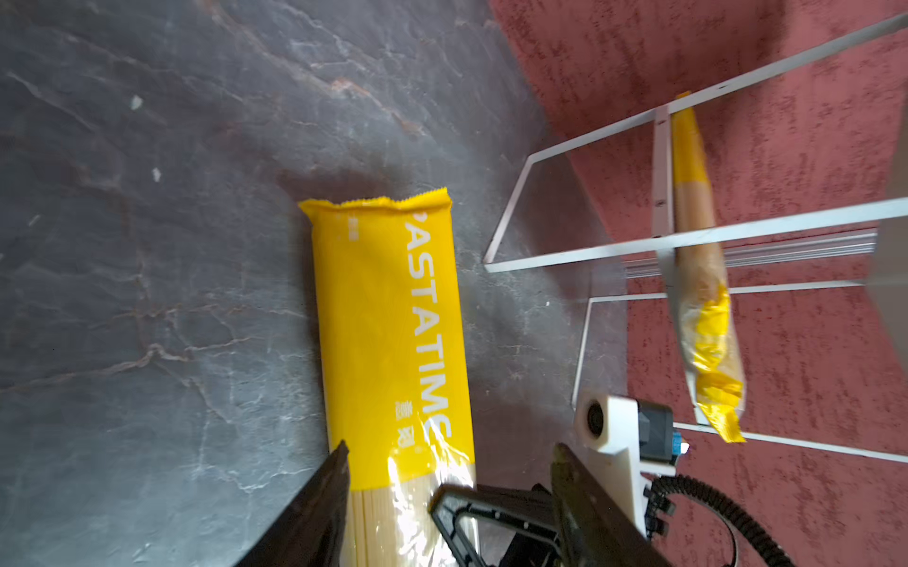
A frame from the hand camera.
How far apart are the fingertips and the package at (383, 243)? 4.5 inches
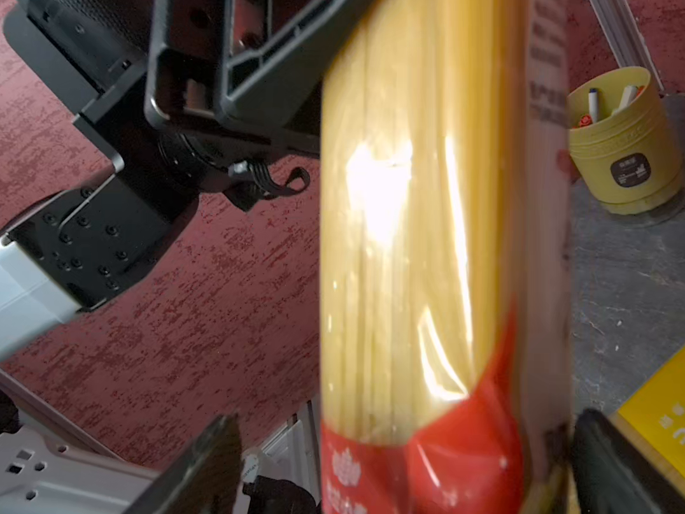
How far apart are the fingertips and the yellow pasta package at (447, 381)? 0.9 inches
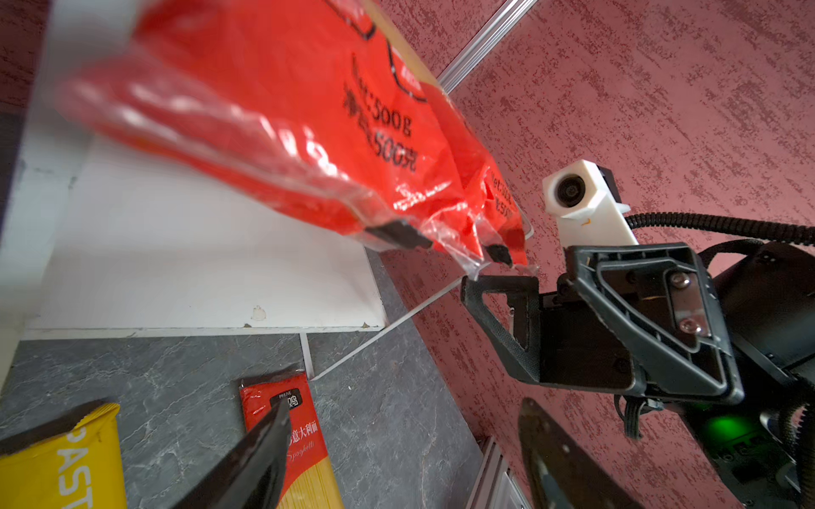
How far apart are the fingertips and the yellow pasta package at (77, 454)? 11.4 inches
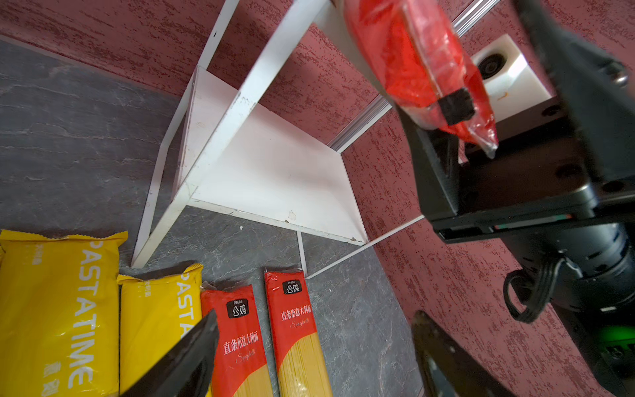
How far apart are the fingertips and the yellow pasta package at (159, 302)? 9.9 inches
